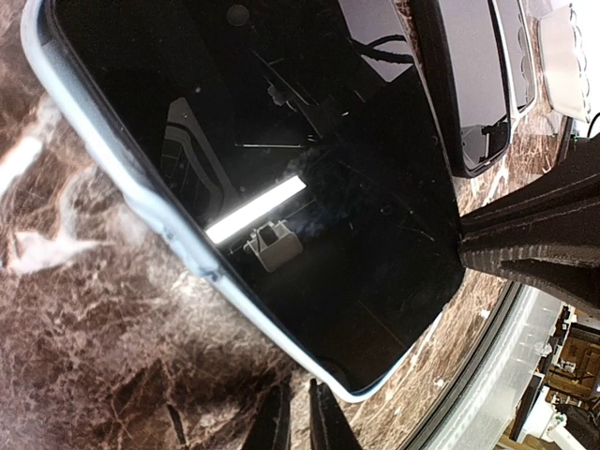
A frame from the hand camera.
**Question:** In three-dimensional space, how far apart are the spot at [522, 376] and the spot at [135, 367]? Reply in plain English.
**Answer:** Measured point to point, the spot at [522, 376] and the spot at [135, 367] are 566 millimeters apart.

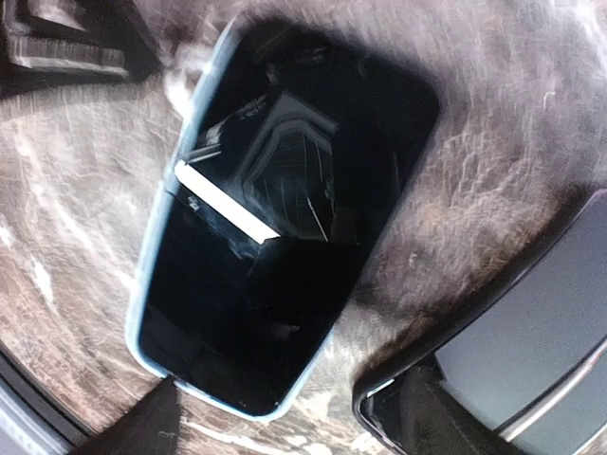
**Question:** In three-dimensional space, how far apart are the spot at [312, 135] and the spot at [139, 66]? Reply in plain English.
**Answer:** Measured point to point, the spot at [312, 135] and the spot at [139, 66] are 66 millimeters apart.

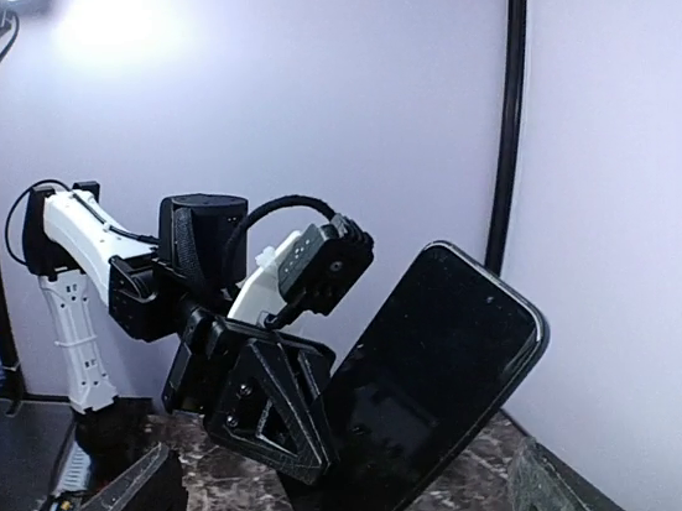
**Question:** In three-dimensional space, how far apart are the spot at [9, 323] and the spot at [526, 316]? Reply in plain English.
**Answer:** Measured point to point, the spot at [9, 323] and the spot at [526, 316] are 872 millimeters apart.

